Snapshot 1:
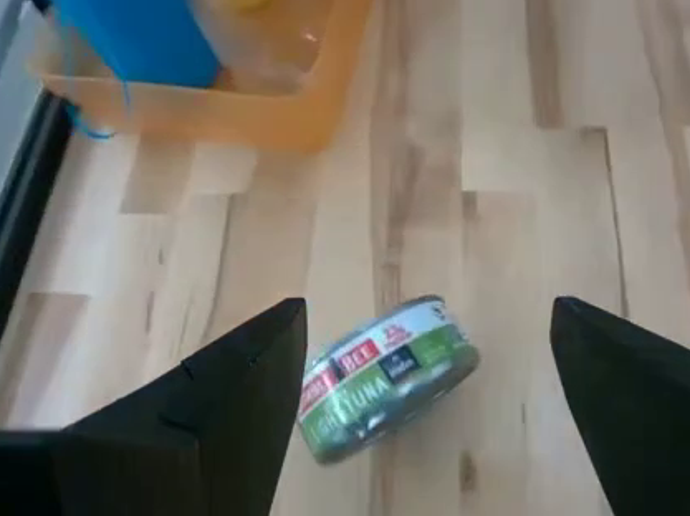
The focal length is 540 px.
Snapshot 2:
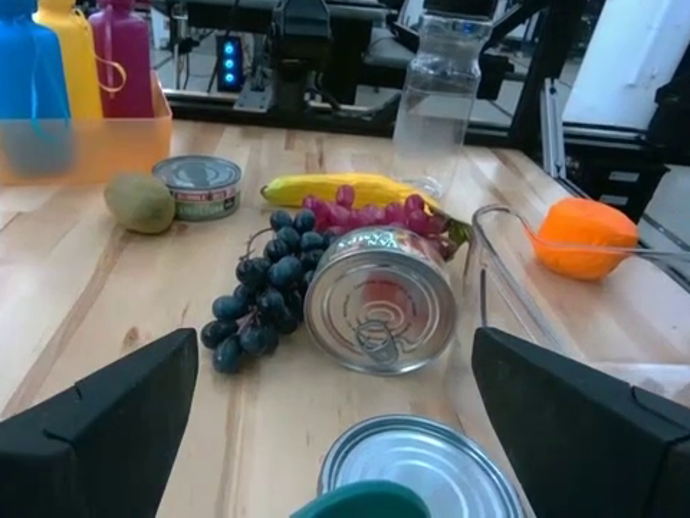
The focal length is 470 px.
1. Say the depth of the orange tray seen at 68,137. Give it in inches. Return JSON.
{"result_in": 17.6}
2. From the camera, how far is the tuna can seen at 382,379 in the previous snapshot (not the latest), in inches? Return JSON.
{"result_in": 8.0}
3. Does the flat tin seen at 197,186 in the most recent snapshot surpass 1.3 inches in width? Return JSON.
{"result": true}
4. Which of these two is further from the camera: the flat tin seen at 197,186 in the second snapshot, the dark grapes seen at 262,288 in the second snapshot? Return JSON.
{"result": "flat tin"}
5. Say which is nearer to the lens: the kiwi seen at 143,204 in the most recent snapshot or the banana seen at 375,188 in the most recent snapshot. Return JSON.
{"result": "kiwi"}
